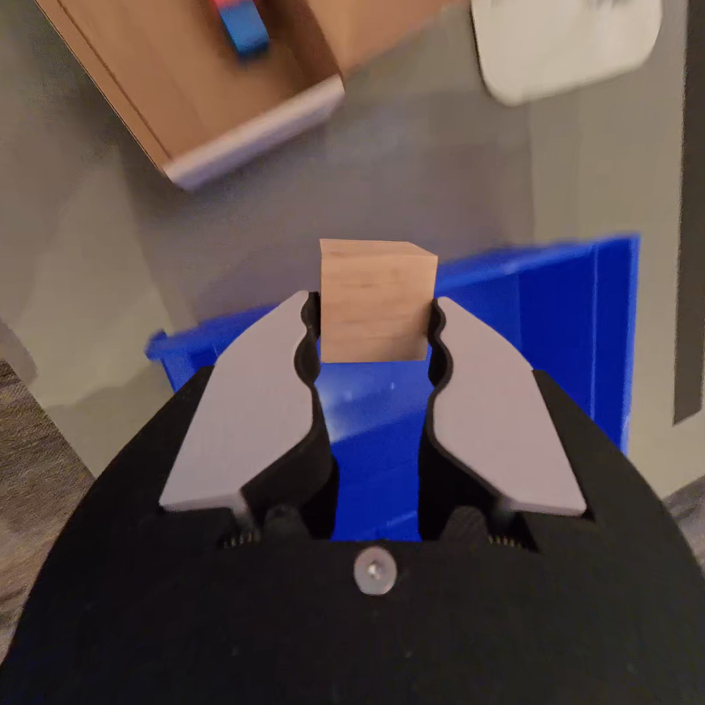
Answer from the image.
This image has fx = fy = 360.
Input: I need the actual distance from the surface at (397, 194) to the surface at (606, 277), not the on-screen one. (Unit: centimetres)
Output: My estimate is 15.8 cm.
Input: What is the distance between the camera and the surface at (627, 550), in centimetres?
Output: Its depth is about 5.5 cm.
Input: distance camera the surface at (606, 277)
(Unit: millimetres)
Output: About 228 mm from the camera.
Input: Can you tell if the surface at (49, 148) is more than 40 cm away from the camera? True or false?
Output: false
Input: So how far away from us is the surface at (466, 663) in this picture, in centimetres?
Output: Somewhere near 4.4 cm.
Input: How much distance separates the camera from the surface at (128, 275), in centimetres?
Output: Somewhere near 24.2 cm.
